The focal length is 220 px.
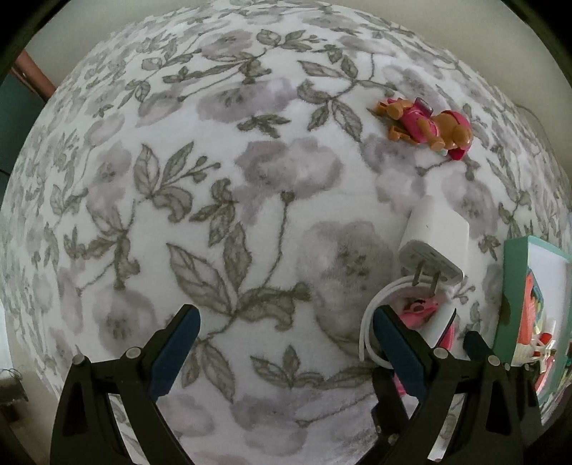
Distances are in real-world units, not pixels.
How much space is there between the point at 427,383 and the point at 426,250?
0.222 feet

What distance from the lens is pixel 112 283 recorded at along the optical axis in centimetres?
12.6

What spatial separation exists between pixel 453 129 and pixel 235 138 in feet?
0.528

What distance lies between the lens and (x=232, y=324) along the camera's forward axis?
0.124 m

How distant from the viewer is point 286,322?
12.4cm

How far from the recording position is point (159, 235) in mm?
131

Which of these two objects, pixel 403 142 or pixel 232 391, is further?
pixel 403 142

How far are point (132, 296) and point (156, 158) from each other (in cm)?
10.4

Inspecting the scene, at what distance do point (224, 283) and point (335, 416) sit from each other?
0.118 metres

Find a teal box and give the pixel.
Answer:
(515, 286)

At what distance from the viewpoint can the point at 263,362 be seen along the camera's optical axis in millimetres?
121

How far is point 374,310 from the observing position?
10.9 centimetres

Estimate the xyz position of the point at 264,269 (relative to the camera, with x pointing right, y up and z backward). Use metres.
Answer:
(-0.012, -0.014, -0.128)

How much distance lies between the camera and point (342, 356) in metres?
0.121

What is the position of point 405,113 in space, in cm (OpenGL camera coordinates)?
(8.8, 9.7, -12.1)

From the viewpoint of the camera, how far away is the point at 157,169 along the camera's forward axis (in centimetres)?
13.8

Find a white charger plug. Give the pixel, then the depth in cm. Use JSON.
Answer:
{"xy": [438, 238], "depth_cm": 9.7}

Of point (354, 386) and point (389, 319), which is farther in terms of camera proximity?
point (354, 386)
